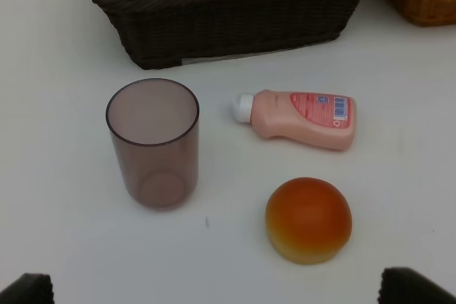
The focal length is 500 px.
**How wide is the mauve cup, so I know how far to open the claw?
a) 3 cm
b) 1 cm
c) 14 cm
d) 6 cm**
d) 6 cm

**Roughly how long would you say the mauve cup is?
a) 18 cm
b) 11 cm**
b) 11 cm

**what is distance of the white cap to the camera
a) 47 cm
b) 30 cm
c) 73 cm**
a) 47 cm

